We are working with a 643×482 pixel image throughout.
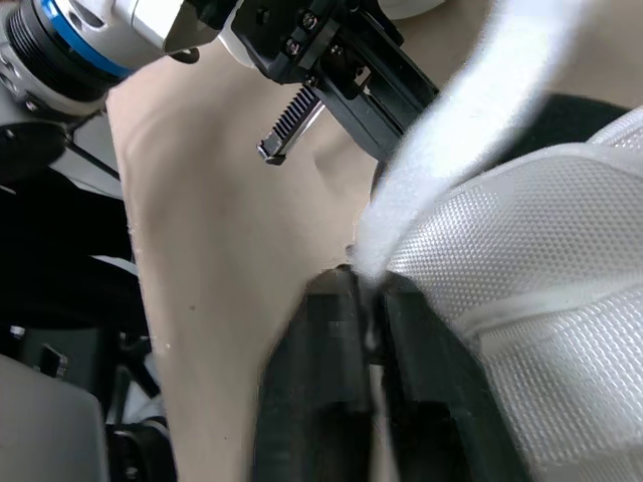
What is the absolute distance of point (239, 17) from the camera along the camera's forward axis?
5.19 inches

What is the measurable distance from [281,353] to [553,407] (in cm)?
5.6

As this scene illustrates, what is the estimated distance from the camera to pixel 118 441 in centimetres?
24.1

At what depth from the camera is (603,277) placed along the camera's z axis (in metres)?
0.083

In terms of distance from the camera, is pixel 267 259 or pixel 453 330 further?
pixel 267 259

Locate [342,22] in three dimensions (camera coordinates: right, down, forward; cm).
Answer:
(0.7, -7.5, 13.4)

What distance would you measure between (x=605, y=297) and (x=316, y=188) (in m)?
0.147

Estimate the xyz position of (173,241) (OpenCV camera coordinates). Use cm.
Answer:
(-10.0, 0.0, 26.5)

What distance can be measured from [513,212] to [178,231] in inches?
8.79

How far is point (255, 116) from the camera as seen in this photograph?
252 mm

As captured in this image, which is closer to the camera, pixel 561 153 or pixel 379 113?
pixel 561 153

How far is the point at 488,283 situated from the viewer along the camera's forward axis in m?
0.092

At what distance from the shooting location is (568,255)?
87mm

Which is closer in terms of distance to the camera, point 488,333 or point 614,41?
point 488,333

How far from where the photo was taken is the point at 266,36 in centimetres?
13.1

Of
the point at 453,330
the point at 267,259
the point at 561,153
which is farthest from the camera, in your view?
the point at 267,259

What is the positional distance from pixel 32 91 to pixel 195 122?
100 mm

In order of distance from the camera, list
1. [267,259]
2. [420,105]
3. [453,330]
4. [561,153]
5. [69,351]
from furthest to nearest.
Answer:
[69,351] > [267,259] > [420,105] > [561,153] > [453,330]

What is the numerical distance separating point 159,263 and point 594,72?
0.849 ft

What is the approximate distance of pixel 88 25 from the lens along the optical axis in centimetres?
18.7

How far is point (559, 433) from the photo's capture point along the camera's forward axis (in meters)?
0.075

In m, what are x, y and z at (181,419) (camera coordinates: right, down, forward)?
(-0.079, 0.100, 0.219)

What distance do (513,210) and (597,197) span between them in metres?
0.018
